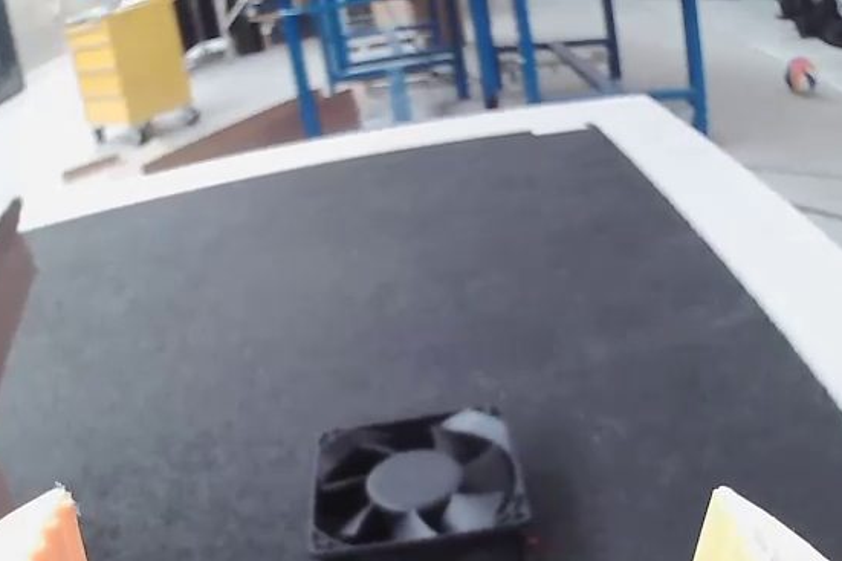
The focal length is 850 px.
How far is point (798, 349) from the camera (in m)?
0.471
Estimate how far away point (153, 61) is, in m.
4.863
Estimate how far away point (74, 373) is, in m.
0.597
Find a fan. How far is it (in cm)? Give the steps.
Position in the image: (419, 505)
Edge pixels: (313, 519), (523, 487)
Size in the image = √((523 - 313)² + (519 - 487)²) = 212 px
Actual size ≈ 9.2 cm
Depth = focal length · actual size / size in the image = 850 · 9.2 / 212 = 36.9 cm
